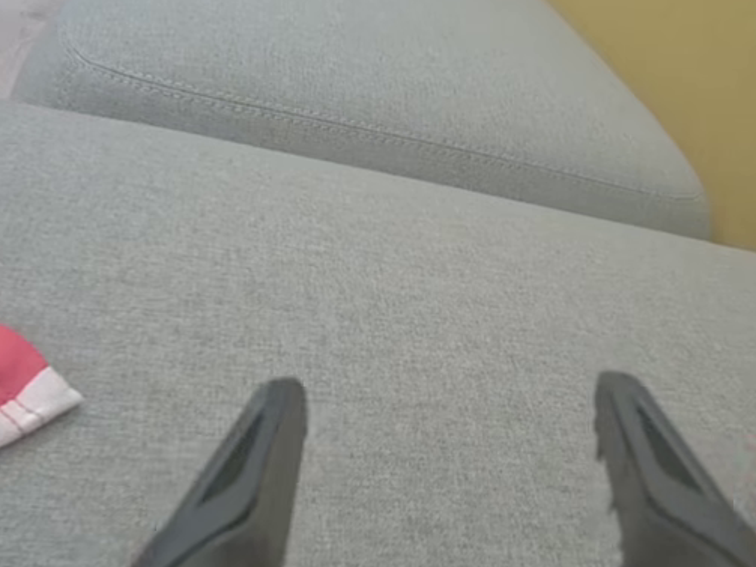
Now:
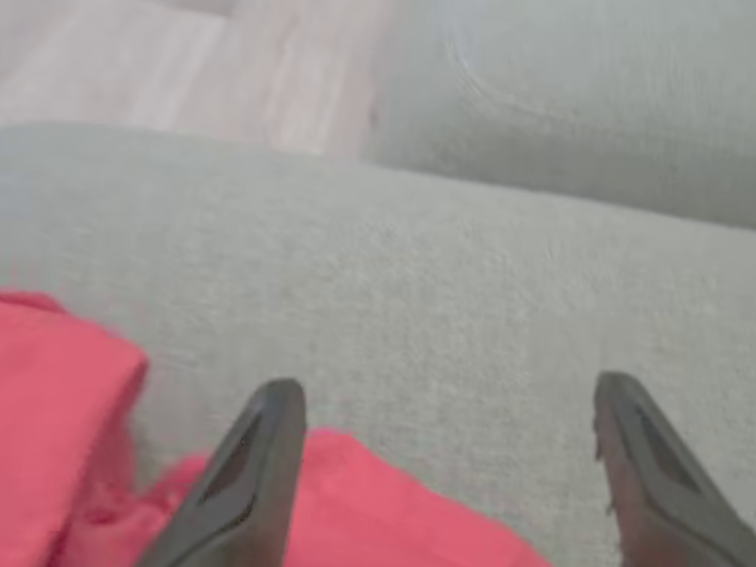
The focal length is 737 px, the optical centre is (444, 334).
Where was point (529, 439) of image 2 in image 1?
out of view
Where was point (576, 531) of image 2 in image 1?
out of view
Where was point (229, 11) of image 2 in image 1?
out of view
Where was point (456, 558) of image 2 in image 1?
out of view
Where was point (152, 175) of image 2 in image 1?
out of view
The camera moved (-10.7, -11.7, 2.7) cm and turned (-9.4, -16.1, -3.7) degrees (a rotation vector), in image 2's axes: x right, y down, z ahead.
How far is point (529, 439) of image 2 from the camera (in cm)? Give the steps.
In image 1: out of view, so can't triangulate
Estimated depth ~ 23.0 cm
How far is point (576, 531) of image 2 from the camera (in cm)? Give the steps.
In image 1: out of view, so can't triangulate
Estimated depth ~ 21.0 cm
